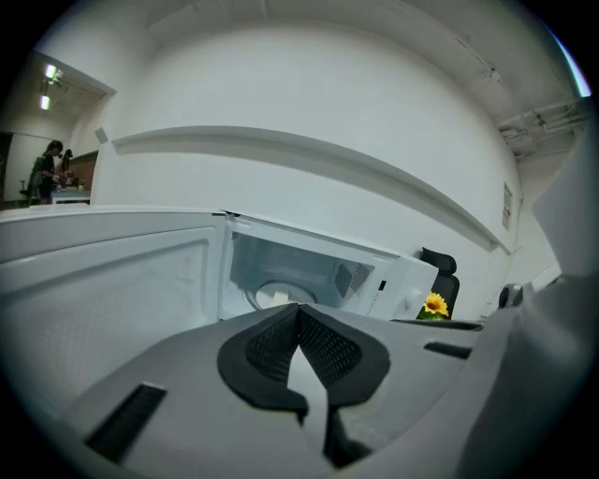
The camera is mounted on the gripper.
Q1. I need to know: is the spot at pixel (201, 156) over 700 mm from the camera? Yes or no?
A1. yes

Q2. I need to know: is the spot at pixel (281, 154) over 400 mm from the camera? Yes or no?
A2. yes

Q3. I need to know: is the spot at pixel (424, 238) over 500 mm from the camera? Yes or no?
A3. yes

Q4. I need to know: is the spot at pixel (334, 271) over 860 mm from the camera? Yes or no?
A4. no

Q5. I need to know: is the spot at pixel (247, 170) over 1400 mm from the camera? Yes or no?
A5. no

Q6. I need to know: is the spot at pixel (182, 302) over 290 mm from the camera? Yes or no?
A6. no

